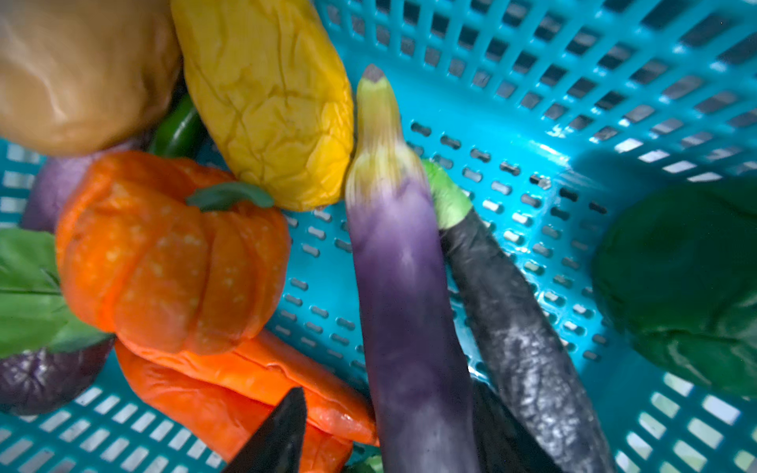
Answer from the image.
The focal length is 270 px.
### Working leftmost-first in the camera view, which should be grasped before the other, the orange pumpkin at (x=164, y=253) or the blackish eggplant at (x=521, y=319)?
the orange pumpkin

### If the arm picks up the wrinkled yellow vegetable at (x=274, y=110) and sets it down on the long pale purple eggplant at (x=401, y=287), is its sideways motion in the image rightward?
yes

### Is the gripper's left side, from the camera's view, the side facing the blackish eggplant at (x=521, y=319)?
no

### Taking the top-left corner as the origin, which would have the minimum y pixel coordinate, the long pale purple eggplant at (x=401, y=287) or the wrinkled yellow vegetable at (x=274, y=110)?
the wrinkled yellow vegetable

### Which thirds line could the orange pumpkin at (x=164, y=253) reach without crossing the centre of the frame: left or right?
left

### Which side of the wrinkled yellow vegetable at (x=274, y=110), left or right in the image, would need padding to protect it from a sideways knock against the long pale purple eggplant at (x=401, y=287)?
right

